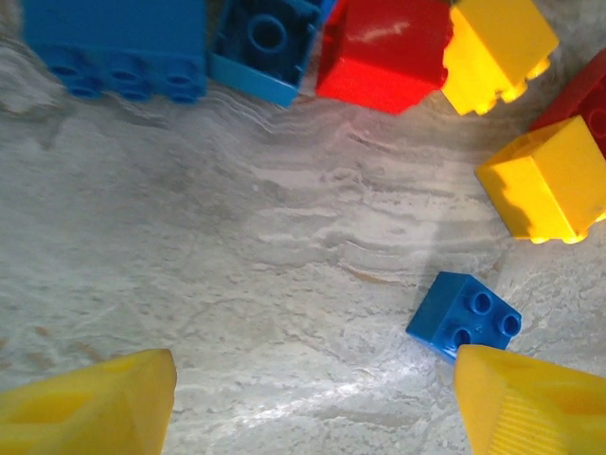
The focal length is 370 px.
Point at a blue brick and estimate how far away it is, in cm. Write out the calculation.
Location: (464, 315)
Endpoints: (444, 355), (487, 288)
Size in pixels = √((487 − 444)² + (355 − 288)²) = 80 px
Real size ≈ 3.1 cm
Distance = focal length × real size / size in pixels = 370 × 3.1 / 80 = 14.3 cm
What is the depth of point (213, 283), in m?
0.14
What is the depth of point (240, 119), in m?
0.14
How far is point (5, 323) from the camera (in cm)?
12.2
